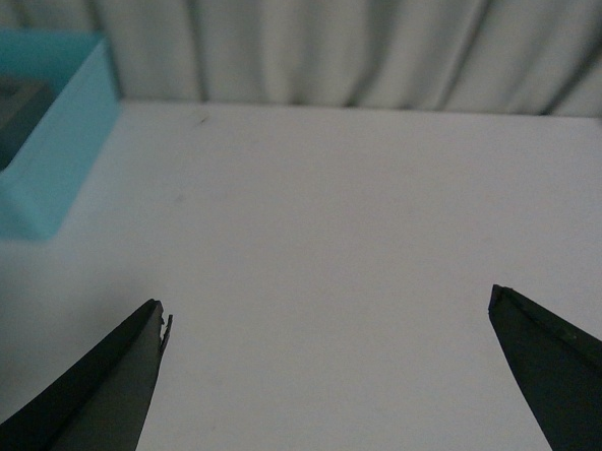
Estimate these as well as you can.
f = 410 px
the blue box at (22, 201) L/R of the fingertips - Left.
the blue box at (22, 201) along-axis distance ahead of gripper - 235 millimetres.
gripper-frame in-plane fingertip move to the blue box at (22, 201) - Left by 233 millimetres; down by 100 millimetres.
